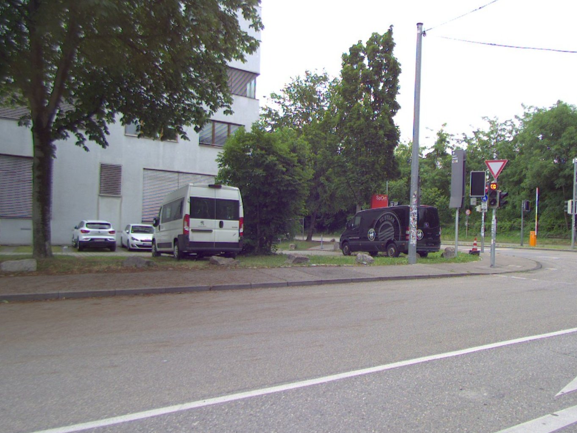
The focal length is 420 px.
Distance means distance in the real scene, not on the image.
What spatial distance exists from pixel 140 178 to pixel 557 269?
24.1 metres

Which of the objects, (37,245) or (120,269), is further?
(37,245)

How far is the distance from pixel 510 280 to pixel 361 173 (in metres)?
15.2

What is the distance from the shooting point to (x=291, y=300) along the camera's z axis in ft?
26.9

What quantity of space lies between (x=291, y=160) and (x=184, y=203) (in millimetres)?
5206

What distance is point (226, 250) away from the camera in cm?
1434

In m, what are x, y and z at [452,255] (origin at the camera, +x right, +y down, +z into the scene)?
(7.07, 1.64, 17.54)

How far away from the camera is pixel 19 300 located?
26.0 feet

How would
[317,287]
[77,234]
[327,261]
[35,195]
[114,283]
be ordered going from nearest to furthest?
[114,283] → [317,287] → [35,195] → [327,261] → [77,234]

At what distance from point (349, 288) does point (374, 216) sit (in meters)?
10.2

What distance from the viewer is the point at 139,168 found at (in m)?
28.1

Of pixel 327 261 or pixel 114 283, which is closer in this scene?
pixel 114 283

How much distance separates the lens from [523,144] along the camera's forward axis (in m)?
40.1

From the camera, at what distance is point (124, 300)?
8071mm

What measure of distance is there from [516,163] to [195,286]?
4532 centimetres

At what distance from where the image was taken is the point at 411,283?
10.7 metres

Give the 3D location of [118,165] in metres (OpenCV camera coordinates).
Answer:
(-10.79, -3.12, 27.55)

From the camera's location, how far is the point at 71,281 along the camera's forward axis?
919 cm

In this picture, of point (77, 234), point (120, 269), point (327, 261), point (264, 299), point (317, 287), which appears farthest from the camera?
point (77, 234)

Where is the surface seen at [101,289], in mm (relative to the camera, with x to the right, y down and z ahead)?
(-3819, 1433, 8790)

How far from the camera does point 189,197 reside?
13.6 m

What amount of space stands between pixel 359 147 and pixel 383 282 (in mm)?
19375
